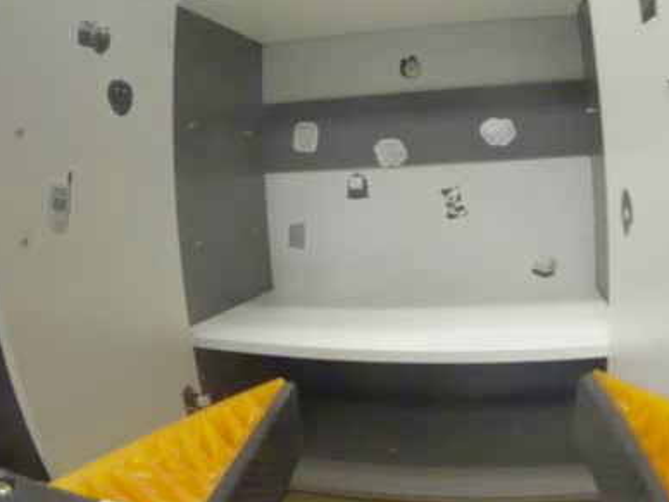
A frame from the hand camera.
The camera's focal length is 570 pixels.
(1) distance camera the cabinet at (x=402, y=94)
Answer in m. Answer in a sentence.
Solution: The estimated depth of the cabinet at (x=402, y=94) from the camera is 0.804 metres.
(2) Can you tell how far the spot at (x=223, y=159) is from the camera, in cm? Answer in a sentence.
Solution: From the viewpoint of this photo, the spot at (x=223, y=159) is 76.6 centimetres away.
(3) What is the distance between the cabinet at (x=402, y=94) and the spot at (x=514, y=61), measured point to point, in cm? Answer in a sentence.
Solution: The actual distance between the cabinet at (x=402, y=94) and the spot at (x=514, y=61) is close to 18.1 centimetres.
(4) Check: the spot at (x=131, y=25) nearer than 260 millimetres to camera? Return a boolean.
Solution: False
